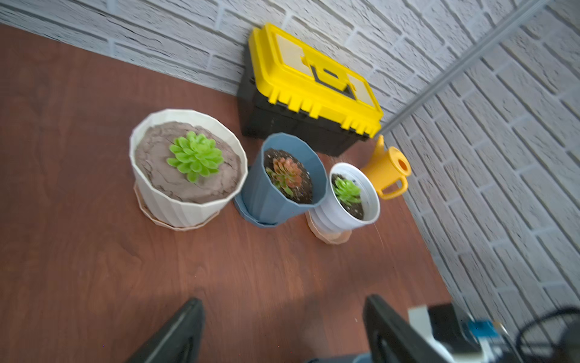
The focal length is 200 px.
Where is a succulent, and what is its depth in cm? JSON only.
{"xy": [198, 159], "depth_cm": 26.2}
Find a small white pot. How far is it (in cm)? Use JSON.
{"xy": [180, 213], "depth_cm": 25.1}
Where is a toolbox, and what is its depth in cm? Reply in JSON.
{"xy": [303, 96], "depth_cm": 42.6}
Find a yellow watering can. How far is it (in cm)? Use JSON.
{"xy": [387, 168], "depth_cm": 60.2}
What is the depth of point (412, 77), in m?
0.707
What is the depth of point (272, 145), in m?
0.389
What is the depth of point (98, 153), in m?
0.320
